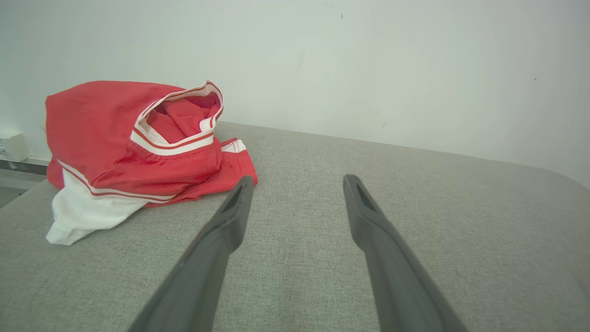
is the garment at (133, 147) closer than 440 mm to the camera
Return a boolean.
true
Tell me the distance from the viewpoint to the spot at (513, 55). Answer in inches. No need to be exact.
around 22 in
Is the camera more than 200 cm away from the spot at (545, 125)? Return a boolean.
false
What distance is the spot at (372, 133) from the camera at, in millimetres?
around 668 mm
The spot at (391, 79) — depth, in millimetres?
around 594 mm
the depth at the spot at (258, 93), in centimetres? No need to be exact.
around 61 cm
